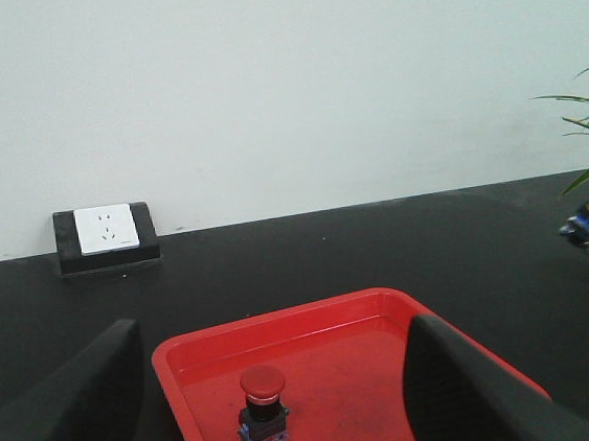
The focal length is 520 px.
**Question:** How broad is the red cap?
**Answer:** 3.7cm

